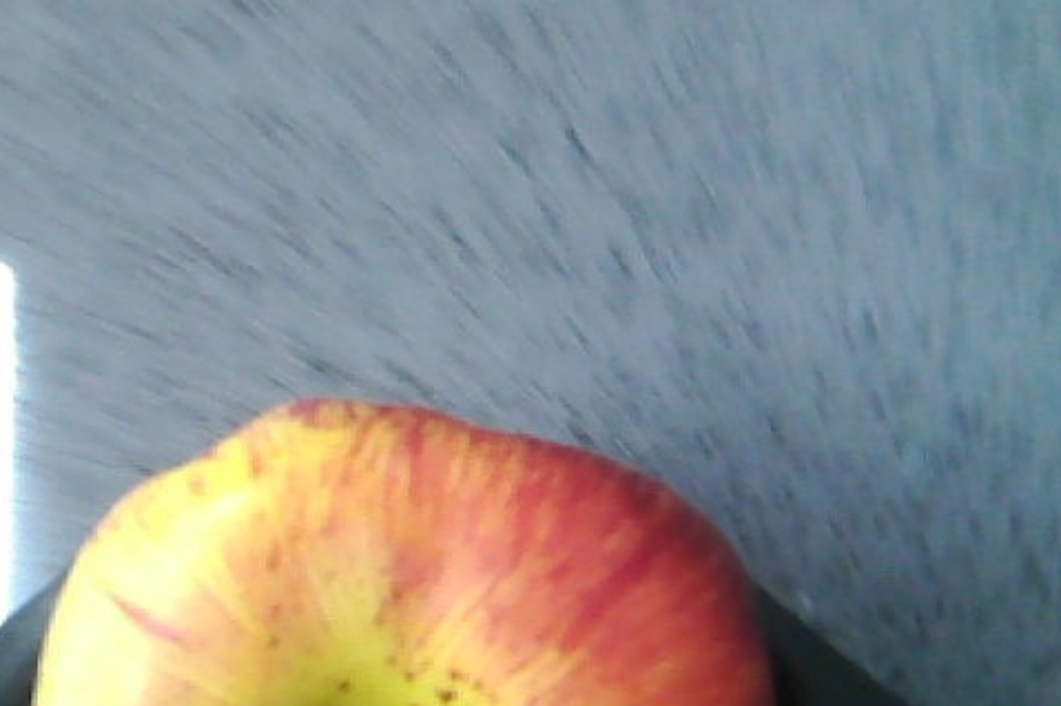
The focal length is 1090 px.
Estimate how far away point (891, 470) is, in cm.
18.0
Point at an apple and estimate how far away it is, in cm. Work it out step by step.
Pixel: (395, 671)
Edges: (38, 669), (769, 669)
Size in pixels = 769 − 38 = 731 px
Actual size ≈ 5.8 cm
Depth = focal length × actual size / size in pixels = 1090 × 5.8 / 731 = 8.6 cm
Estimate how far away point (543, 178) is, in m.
0.20
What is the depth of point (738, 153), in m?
0.19
